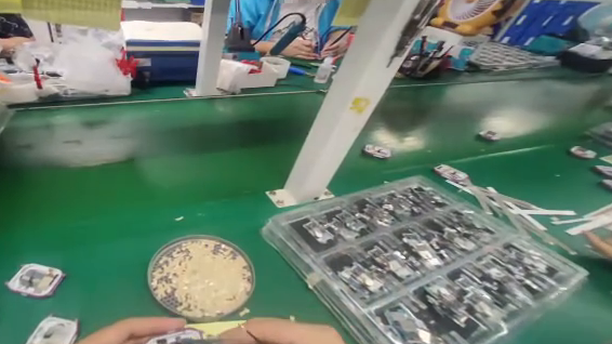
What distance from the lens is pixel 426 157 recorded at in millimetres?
776

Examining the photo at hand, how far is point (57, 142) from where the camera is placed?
20.67 inches

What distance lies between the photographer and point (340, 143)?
1.433 feet

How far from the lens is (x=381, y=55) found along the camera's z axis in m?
0.340

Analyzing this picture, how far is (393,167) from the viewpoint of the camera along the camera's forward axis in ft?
2.362

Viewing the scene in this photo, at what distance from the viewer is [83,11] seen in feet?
1.494

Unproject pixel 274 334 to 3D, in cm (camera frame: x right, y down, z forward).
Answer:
(-2.6, 15.8, 27.1)

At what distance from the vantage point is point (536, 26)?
16.745 feet

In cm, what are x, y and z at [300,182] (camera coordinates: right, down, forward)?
(-1.0, 1.8, 49.6)

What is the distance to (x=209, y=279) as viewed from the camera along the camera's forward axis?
37.3cm

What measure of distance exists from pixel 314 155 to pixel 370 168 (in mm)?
270

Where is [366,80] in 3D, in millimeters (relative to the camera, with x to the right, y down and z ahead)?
(60, -125, 363)

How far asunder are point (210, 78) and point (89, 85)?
26.9 cm

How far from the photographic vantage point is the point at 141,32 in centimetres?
70.2
